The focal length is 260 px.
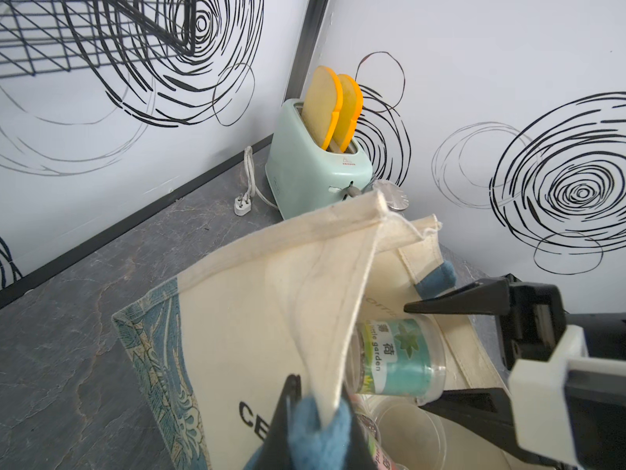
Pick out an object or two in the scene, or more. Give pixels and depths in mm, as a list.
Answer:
- green-labelled seed jar (398,358): 161 mm

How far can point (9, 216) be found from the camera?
0.304m

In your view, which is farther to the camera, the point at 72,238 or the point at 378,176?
the point at 378,176

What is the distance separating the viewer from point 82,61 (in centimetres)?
29.0

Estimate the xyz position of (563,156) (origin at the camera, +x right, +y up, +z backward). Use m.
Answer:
(0.503, 0.148, -0.530)

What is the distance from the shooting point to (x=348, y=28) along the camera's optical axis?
589 mm

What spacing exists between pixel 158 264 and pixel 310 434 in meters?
0.402

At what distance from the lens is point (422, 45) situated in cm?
54.2

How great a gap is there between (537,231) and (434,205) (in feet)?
0.758

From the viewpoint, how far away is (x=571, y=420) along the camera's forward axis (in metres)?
0.106

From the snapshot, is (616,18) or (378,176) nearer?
(616,18)

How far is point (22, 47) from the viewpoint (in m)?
0.245

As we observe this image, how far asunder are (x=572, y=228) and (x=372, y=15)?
24.30 inches

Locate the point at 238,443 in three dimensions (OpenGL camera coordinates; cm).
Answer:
(-4.0, -10.5, -14.0)

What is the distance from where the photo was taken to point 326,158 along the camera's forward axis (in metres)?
0.418

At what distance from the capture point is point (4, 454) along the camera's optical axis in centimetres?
23.9

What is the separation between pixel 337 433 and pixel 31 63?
0.395m

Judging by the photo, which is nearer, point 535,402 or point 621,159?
point 535,402
